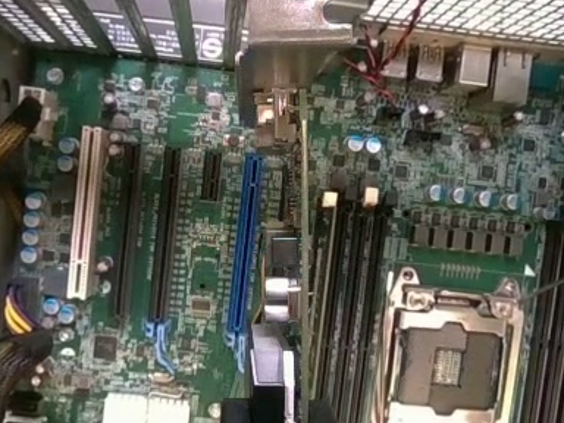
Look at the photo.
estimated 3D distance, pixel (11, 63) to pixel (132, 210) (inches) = 3.6
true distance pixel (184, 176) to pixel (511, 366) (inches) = 7.9
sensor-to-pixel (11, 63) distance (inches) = 10.6
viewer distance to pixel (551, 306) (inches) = 12.5
